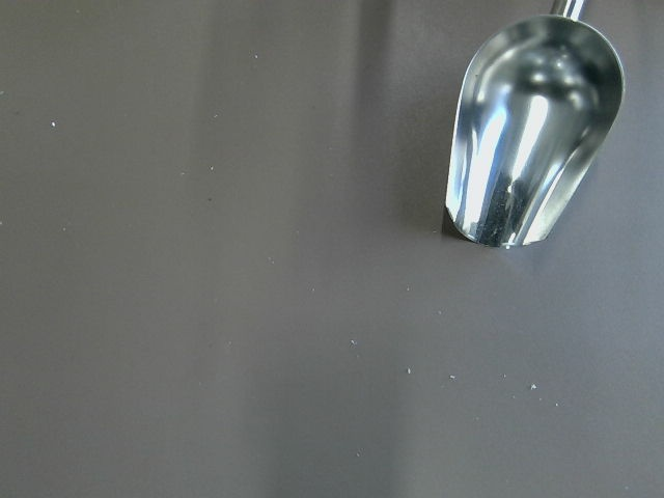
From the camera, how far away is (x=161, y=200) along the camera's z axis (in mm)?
370

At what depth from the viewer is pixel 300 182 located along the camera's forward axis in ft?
1.167

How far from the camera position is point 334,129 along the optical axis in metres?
0.358

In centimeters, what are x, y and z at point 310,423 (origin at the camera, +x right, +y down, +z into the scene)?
(-1.6, 12.1, 33.0)

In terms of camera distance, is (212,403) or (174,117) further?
(174,117)

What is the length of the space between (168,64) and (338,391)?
0.942 ft

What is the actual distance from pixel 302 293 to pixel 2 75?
323 mm

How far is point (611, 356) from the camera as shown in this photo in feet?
1.013

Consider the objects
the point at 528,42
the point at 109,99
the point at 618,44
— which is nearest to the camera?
the point at 528,42

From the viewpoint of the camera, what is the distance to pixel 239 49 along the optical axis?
379mm

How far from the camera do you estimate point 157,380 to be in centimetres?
35.0

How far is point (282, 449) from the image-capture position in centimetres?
33.0

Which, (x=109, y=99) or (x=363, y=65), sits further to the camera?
(x=109, y=99)

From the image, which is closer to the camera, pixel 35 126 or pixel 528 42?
pixel 528 42

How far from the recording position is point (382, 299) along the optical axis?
33.5 centimetres

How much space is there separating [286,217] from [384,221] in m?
0.072

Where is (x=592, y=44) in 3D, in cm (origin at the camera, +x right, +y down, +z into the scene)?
(16.0, -12.5, 29.4)

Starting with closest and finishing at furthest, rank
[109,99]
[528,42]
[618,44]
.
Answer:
[528,42]
[618,44]
[109,99]

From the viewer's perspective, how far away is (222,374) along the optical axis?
34.3cm

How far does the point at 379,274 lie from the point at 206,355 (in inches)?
5.41

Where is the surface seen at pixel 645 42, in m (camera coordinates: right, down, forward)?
(0.219, -0.144, 0.334)

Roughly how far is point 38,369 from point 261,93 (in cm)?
27.1

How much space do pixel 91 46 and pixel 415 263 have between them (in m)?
0.321
